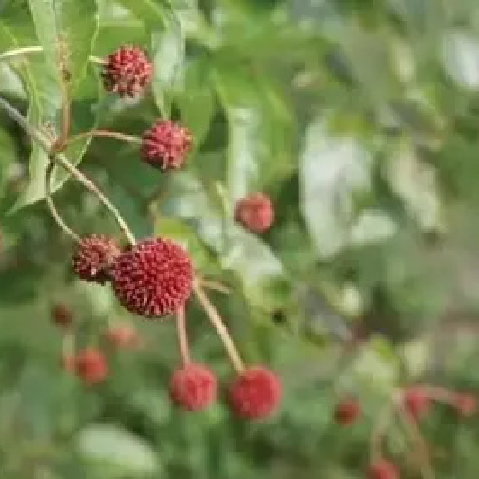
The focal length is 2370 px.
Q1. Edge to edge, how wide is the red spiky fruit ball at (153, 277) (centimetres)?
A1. 2.1

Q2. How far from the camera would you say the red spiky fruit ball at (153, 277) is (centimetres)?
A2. 58.1

